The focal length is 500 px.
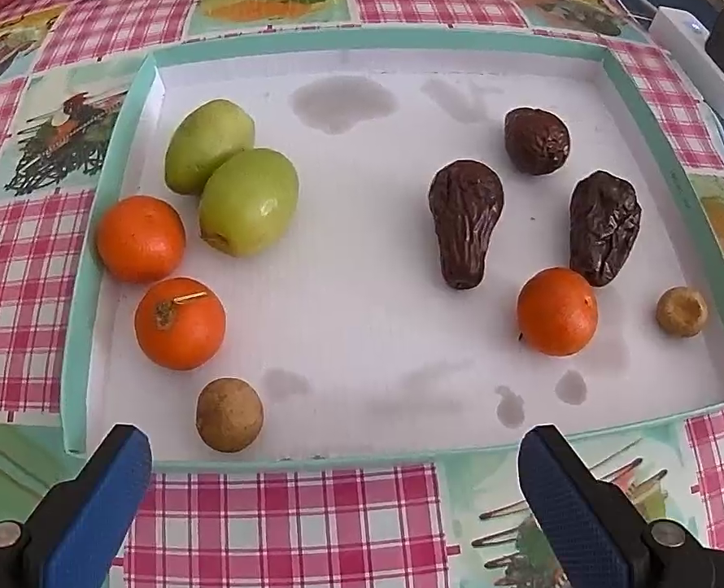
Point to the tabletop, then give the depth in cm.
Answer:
(300, 558), 16.0 cm

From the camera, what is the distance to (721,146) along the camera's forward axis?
27.7 centimetres

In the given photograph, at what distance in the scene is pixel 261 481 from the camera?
0.174 m

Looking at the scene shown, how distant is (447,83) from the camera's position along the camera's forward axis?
0.275 metres

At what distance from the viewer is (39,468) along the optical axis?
0.167 m

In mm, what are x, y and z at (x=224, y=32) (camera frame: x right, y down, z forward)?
(-90, -175, 290)

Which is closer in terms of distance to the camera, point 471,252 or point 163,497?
point 163,497

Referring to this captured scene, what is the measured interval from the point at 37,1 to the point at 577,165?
1.614 feet

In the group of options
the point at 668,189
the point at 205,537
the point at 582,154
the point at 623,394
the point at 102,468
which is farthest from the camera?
the point at 582,154

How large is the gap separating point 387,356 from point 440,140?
12.3cm

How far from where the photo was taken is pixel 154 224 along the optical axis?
187 mm

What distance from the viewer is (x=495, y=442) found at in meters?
0.183

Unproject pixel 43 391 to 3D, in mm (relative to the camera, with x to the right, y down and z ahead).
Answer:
(-138, 43, 182)

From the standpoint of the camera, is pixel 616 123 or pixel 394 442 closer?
pixel 394 442

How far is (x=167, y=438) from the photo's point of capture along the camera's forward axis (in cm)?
17.7

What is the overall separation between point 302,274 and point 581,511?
15.6 cm

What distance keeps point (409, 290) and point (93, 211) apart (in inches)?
5.57

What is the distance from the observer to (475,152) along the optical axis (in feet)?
0.816
